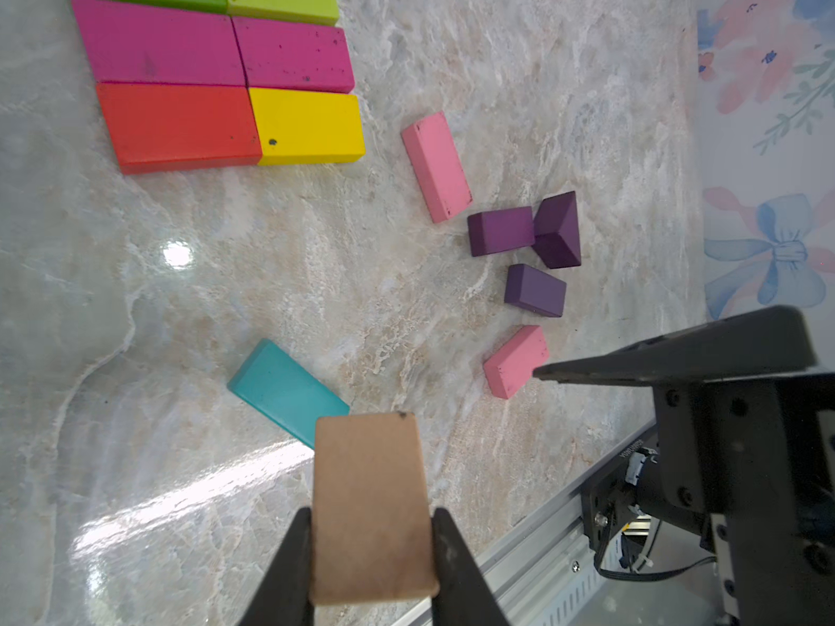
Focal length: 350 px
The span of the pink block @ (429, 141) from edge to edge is 3.1 cm.
